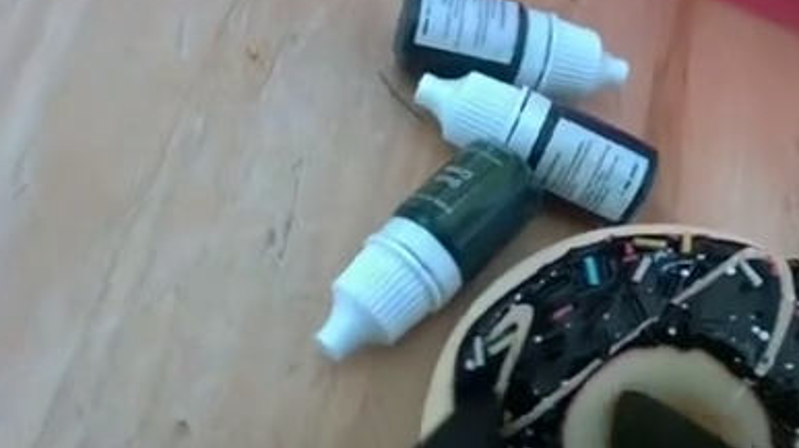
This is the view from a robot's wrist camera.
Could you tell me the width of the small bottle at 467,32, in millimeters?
That'd be about 16 mm.
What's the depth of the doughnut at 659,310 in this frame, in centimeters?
Close to 10.6 cm.
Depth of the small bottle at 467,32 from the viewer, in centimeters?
It's 12.9 cm away.
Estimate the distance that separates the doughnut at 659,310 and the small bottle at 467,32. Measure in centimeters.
Looks like 6.6 cm.
